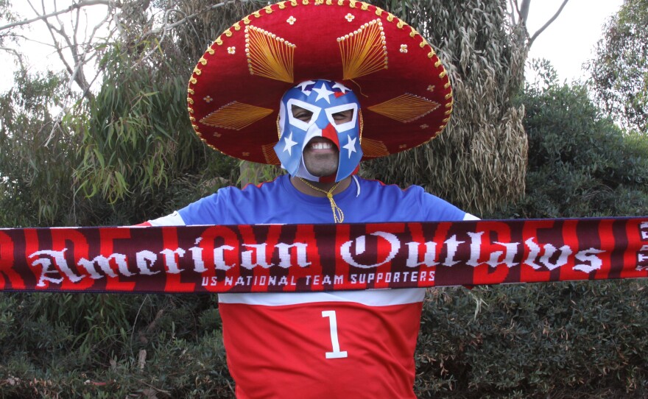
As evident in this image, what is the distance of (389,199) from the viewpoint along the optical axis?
2.47m

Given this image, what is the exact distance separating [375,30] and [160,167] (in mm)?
3201

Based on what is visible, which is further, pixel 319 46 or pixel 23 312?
pixel 23 312

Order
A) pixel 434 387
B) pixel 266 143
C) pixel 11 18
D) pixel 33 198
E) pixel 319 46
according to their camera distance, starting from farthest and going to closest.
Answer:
pixel 11 18 > pixel 33 198 > pixel 434 387 > pixel 266 143 > pixel 319 46

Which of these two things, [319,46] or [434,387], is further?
[434,387]

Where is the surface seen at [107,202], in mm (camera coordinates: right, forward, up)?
(-2094, 5941, -32)

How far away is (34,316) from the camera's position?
5.36 m

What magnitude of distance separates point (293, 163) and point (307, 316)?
0.57 m

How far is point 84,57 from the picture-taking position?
5363mm

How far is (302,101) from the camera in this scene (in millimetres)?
2312

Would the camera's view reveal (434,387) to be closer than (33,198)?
Yes

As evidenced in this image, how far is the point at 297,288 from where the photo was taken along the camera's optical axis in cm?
231

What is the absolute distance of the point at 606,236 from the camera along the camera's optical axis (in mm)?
2568

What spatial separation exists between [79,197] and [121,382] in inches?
78.5

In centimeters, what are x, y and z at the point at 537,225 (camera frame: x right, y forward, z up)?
(88, 253, -11)

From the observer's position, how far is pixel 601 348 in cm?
490

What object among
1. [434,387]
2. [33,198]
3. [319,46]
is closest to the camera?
[319,46]

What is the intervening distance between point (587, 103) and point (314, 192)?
5.99 meters

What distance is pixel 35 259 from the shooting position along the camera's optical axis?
2.35 m

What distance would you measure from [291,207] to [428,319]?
8.82 ft

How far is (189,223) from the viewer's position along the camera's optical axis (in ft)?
7.73

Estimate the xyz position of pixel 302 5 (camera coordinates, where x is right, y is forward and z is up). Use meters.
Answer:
(-0.08, 2.24, 0.71)

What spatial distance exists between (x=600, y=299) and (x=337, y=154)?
377 cm
